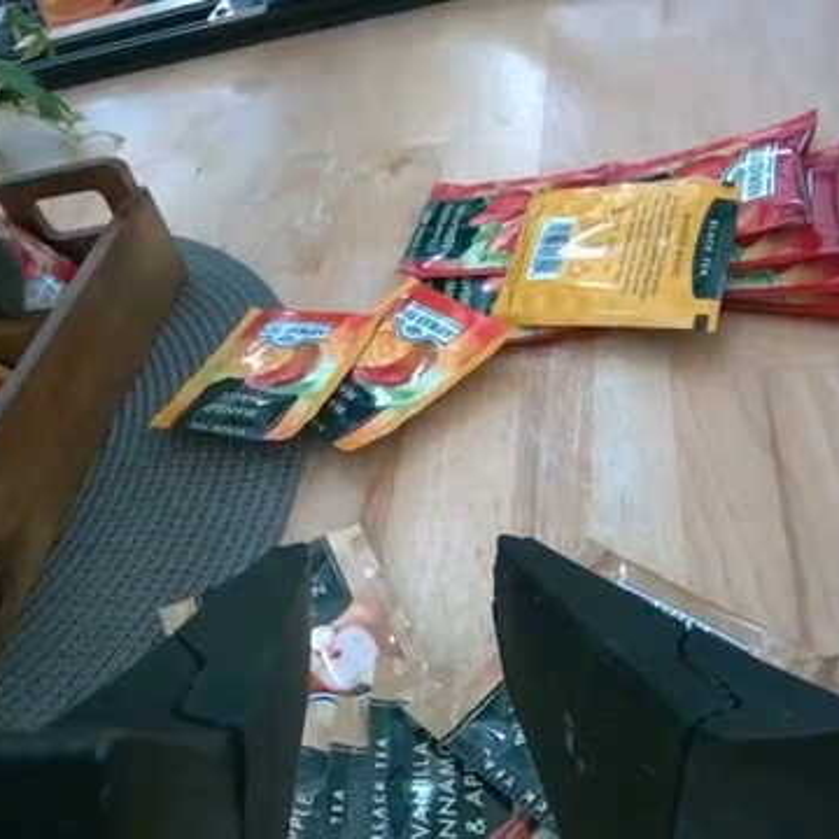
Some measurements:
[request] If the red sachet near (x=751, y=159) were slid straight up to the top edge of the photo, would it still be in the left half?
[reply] No.
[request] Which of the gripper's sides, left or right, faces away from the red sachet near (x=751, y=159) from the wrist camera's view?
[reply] Left.
